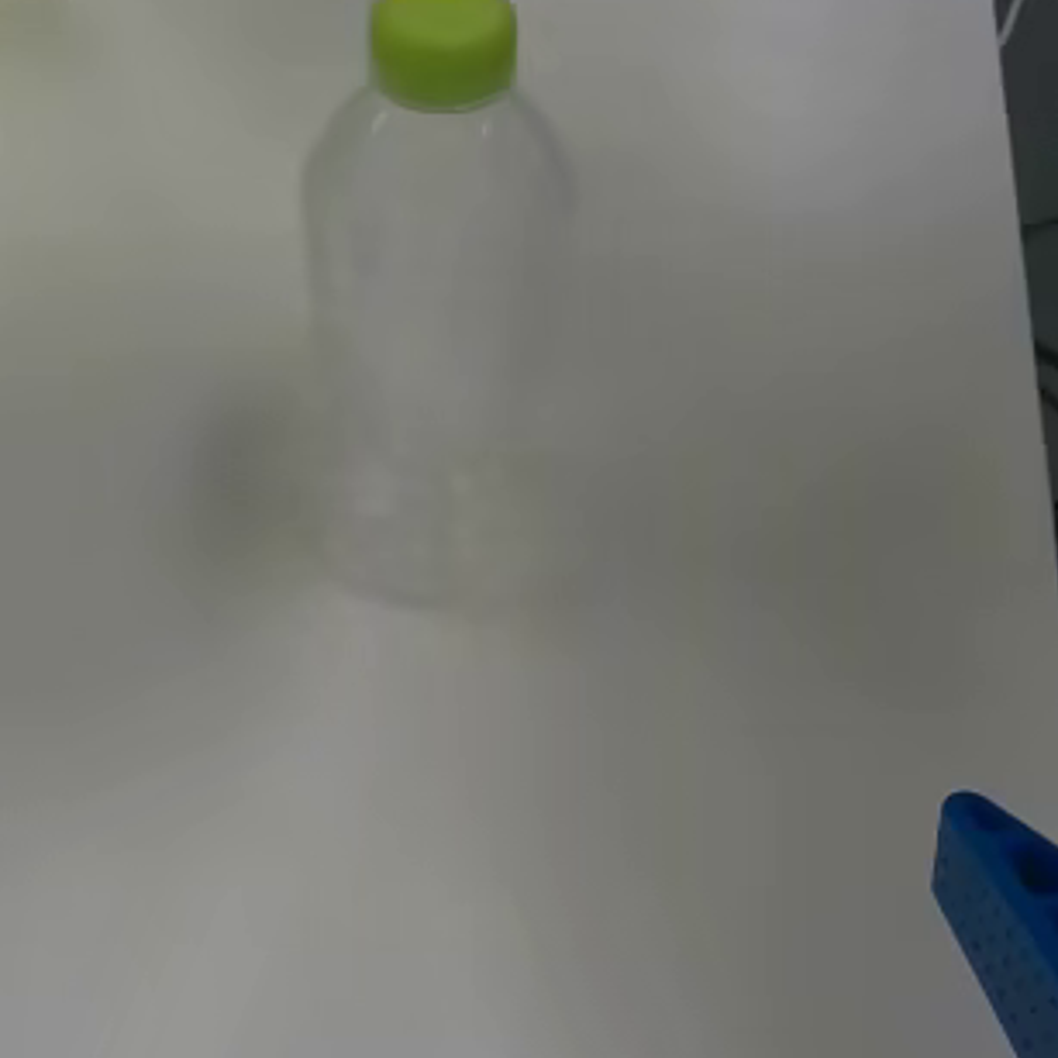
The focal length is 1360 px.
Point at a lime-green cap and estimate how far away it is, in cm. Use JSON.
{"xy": [435, 43], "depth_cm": 27.3}
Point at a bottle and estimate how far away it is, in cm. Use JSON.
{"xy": [435, 232], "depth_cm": 30.0}
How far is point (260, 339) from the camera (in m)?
0.49
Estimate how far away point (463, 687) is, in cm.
41.7
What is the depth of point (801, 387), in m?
0.48
